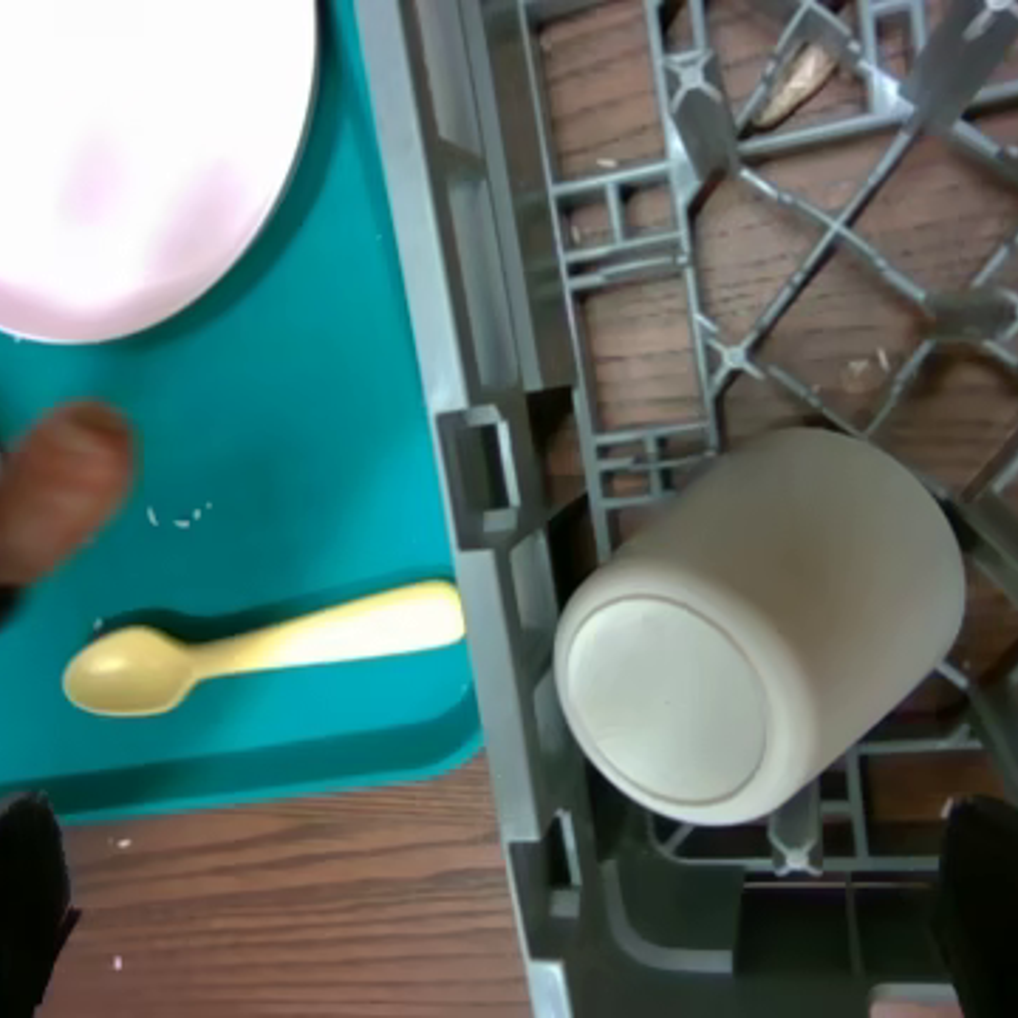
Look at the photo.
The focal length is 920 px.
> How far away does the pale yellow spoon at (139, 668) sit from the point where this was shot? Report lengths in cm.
33.1cm or so.
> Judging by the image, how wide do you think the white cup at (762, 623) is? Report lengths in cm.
About 5.7cm across.
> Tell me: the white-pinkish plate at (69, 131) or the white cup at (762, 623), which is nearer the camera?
That would be the white cup.
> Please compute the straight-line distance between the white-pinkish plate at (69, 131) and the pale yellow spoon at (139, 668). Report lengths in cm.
Somewhere around 18.8cm.
